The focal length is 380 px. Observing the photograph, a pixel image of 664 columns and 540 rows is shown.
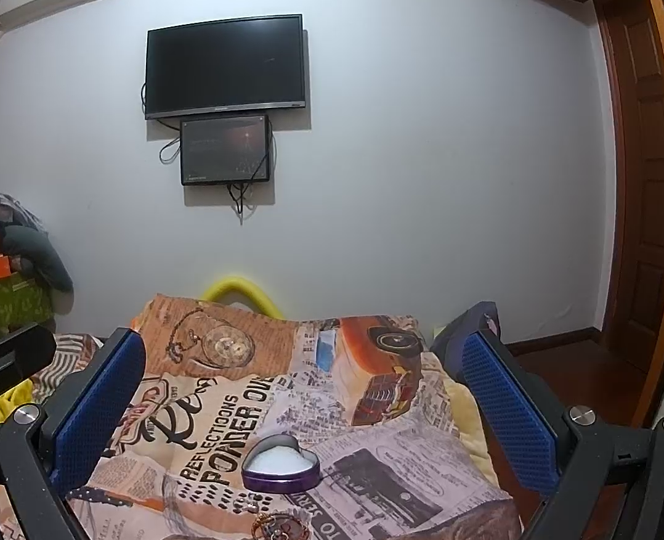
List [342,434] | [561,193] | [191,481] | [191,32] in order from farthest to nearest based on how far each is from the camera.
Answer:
[561,193]
[191,32]
[342,434]
[191,481]

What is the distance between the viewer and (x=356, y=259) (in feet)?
5.673

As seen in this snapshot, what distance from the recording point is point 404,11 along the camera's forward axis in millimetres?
1487

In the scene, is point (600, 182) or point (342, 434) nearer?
point (342, 434)

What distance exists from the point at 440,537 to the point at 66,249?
6.543 feet

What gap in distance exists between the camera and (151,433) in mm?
504

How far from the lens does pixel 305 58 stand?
1502 millimetres

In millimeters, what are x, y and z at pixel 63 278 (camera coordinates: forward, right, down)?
(1585, -1351, 79)

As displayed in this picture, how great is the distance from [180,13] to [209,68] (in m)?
0.389

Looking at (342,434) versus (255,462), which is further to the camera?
(342,434)

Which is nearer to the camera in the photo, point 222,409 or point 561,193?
point 222,409

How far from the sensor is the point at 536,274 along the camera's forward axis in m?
1.829

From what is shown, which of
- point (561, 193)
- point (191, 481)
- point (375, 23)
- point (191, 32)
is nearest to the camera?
point (191, 481)

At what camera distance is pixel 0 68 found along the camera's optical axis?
1341 millimetres

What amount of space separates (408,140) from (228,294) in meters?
1.078

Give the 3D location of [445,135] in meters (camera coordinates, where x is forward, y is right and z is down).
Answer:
(1.632, 0.533, -0.608)

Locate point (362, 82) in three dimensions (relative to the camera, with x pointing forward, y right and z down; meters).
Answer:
(1.556, 0.149, -0.829)

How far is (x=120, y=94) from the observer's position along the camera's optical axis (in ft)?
4.843

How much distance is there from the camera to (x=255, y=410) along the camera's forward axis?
24.02 inches

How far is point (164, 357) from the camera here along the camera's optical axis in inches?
32.19

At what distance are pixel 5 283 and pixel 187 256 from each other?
91.5 cm

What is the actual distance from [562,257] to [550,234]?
0.533ft

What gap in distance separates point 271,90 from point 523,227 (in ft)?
4.539
